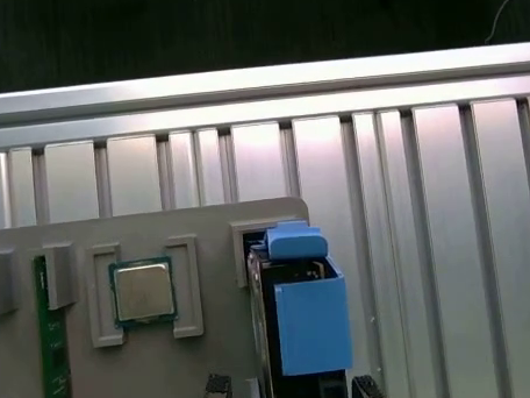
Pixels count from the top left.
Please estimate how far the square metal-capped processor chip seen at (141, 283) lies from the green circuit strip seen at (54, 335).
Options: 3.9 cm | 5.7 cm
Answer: 5.7 cm
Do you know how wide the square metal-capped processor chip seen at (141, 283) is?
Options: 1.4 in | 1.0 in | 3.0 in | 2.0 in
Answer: 1.4 in
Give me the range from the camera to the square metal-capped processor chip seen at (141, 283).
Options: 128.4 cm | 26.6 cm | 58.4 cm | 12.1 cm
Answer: 26.6 cm
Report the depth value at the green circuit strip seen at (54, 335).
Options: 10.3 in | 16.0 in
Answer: 10.3 in
